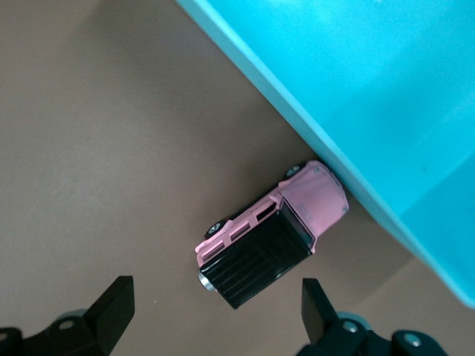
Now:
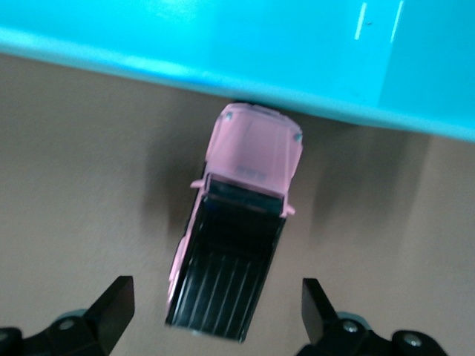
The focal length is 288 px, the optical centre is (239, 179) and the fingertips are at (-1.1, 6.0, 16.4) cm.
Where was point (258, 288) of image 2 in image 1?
[269, 282]
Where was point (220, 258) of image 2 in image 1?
[260, 251]
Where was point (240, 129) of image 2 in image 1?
[318, 183]
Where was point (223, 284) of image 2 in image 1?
[251, 267]
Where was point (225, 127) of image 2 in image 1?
[309, 175]
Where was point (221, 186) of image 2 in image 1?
[286, 209]
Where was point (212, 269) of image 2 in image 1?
[252, 255]
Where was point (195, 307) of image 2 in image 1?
[225, 271]
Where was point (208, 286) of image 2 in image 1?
[242, 263]
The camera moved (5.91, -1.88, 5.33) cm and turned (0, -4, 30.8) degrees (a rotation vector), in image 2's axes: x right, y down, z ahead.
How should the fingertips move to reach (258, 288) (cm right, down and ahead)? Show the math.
Match in image 1: (269, 282)
Lens distortion: small
With the camera's turn undone = (269, 282) rotated by (0, 4, -30.8) degrees = (338, 248)
Parallax in x = 338 − 258 = 80 px
Pixels from centre = 338 − 239 = 99 px
Depth = (focal length × move right − pixels from centre × move ahead) / parallax = (288 × 5.91 − 99 × 5.33) / 80 = (1702.08 − 527.67) / 80 = 1174.41 / 80 = 14.7 cm
Right of the camera = (x − centre x) × depth / focal length = (258 − 239) × 14.7 / 288 = 1.0 cm
Down from the camera = (y − centre y) × depth / focal length = (288 − 179) × 14.7 / 288 = 5.6 cm
From the fingertips = (right, down, depth) − fingertips = (1.0, 5.6, 14.7) − (-1.1, 6.0, 16.4) = (2.1, -0.4, -1.7) cm
Is that point where the fingertips would close? maybe
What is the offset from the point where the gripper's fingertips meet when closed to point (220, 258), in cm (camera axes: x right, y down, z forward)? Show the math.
Match in image 1: (260, 251)
Lens distortion: small
With the camera's turn undone = (260, 251) rotated by (0, 4, -30.8) degrees = (314, 225)
Parallax in x = 314 − 220 = 94 px
Pixels from centre = 314 − 239 = 75 px
Depth = (focal length × move right − pixels from centre × move ahead) / parallax = (288 × 5.91 − 75 × 5.33) / 94 = (1702.08 − 399.75) / 94 = 1302.33 / 94 = 13.9 cm
Right of the camera = (x − centre x) × depth / focal length = (220 − 239) × 13.9 / 288 = -0.9 cm
Down from the camera = (y − centre y) × depth / focal length = (258 − 179) × 13.9 / 288 = 3.8 cm
From the fingertips = (right, down, depth) − fingertips = (-0.9, 3.8, 13.9) − (-1.1, 6.0, 16.4) = (0.2, -2.2, -2.5) cm
Is that point where the fingertips would close? no
